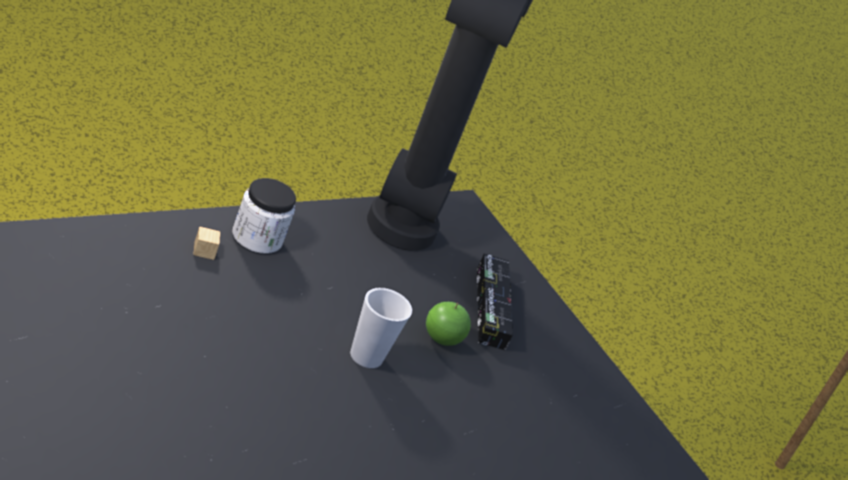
> Report the depth value at the cube near column 206, row 243.
A) 557 centimeters
B) 2500 centimeters
C) 1180 centimeters
D) 263 centimeters
D)
> Estimate depth: the box near column 494, row 302.
A) 276 centimeters
B) 61 centimeters
C) 130 centimeters
A)
> From where this photo was taken, how far away is the jar near column 264, row 215?
A) 266 centimeters
B) 152 centimeters
A)
